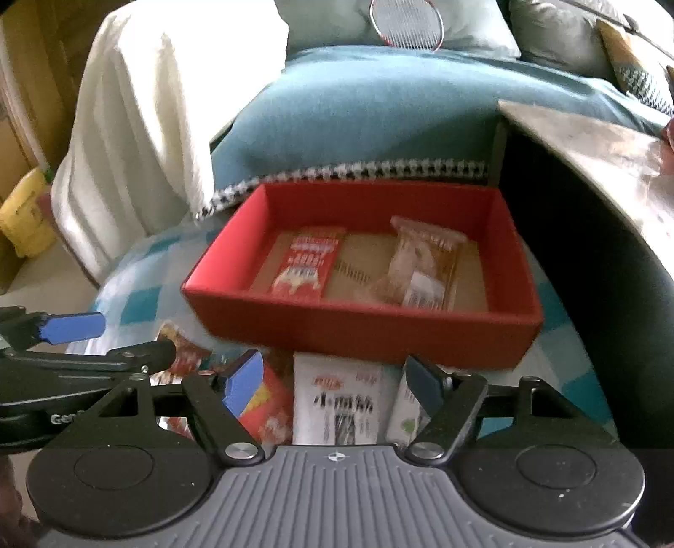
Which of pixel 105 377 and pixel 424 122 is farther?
pixel 424 122

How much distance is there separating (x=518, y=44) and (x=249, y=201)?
1.06 m

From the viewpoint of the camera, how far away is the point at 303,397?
0.21 meters

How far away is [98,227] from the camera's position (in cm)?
39.9

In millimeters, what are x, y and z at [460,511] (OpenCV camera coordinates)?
(21, 38, 38)

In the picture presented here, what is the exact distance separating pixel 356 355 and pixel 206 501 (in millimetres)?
219

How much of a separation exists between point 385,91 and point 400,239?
18.5 cm

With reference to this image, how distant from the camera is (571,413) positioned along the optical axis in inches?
2.45

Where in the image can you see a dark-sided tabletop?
(590, 143)

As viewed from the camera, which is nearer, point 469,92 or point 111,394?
point 111,394

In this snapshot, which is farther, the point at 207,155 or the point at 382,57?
the point at 382,57

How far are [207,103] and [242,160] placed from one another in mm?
85

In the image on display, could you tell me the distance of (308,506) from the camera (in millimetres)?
42

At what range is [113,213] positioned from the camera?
0.40 m

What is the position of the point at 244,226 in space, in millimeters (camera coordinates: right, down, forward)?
(-97, -62, 332)

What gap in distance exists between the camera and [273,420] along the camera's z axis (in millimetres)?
211

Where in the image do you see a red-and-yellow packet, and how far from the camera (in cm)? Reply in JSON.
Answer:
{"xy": [266, 404], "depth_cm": 21.9}

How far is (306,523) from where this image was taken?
3.8 cm

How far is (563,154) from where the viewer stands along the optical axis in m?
0.21
